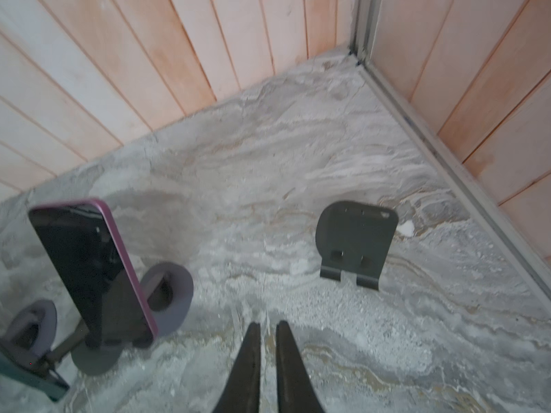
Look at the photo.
How far into the scene is the empty stand @ x=353, y=239, counting from the camera? Answer in centimetres.
Answer: 22.5 cm.
How far into the scene is the spot at x=298, y=31, counting from the camera? Answer in centimetres.
Answer: 38.9 cm.
How far into the scene is the spot at x=106, y=147, counting from the camera? Answer in centimetres.
Answer: 43.2 cm.
How far into the scene is the spot at x=536, y=300, counting from the camera? Answer in centimetres.
Answer: 23.3 cm.
How far into the scene is the spot at x=463, y=243, counting from the camera? Answer in centimetres.
Answer: 26.1 cm.
How far into the scene is the spot at x=499, y=289, counting from the camera? Answer in centimetres.
Answer: 24.0 cm.
